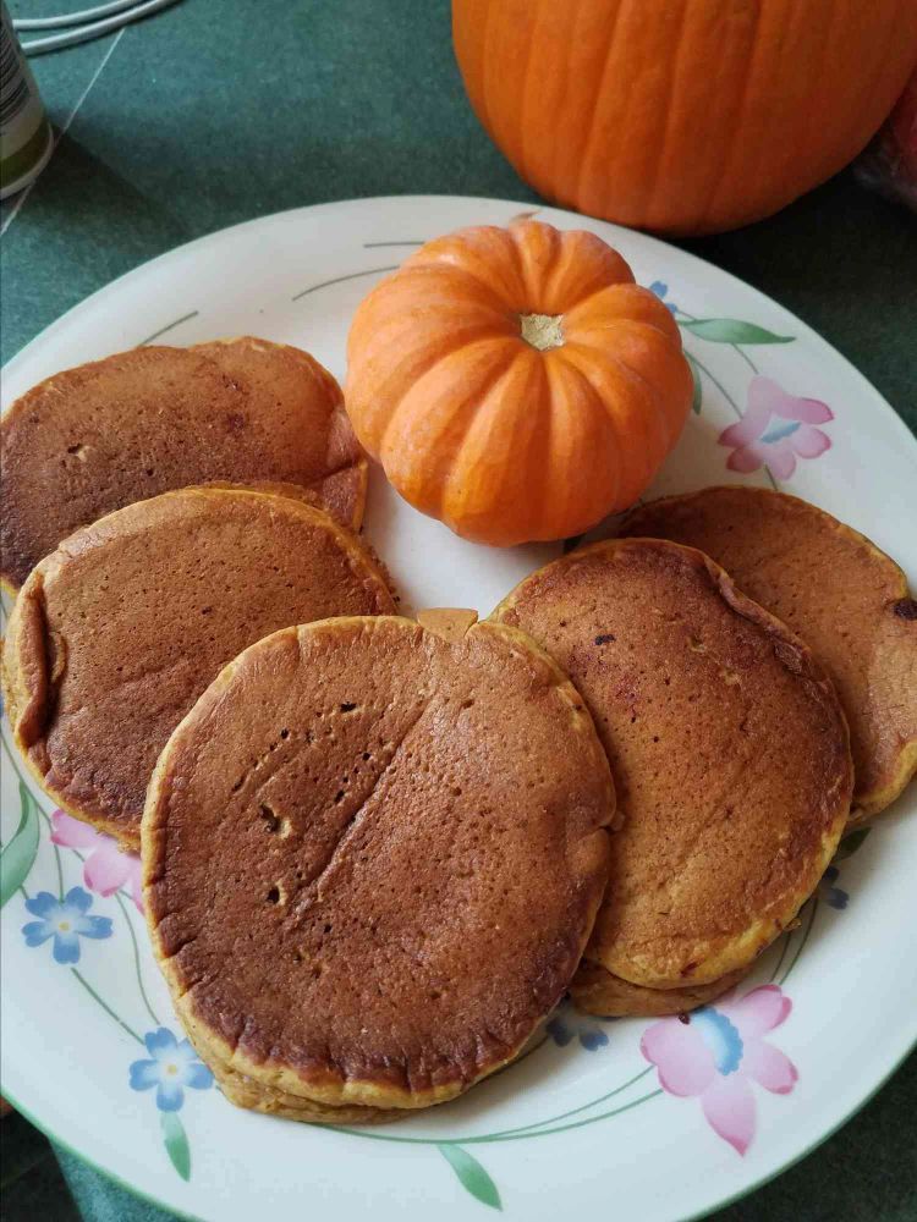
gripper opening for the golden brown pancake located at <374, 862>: 4.3 inches.
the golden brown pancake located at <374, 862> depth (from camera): 15.0 inches.
